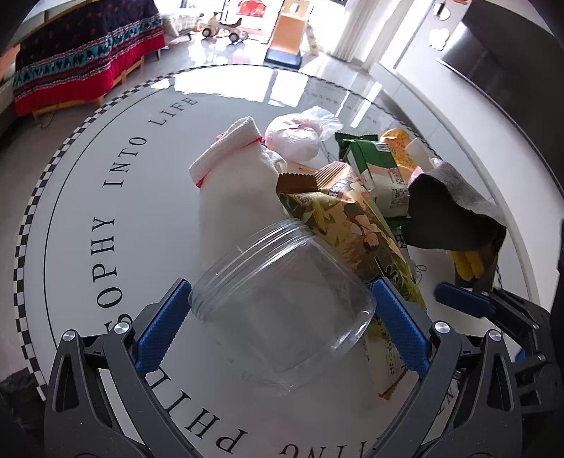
Camera distance of the desk at (104, 197)? Roughly is fine. Tell me briefly.
Answer:
15 cm or so.
Camera distance of the pink-white plastic bag at (299, 137)? Roughly is fine. Tell me briefly.
Answer:
18 cm or so.
Camera distance of the spot at pixel (281, 168)? Roughly is fine. Tell me briefly.
Answer:
12 cm or so.
Camera distance of the spot at pixel (212, 238)? Roughly is fine. Tell me briefly.
Answer:
12 cm or so.
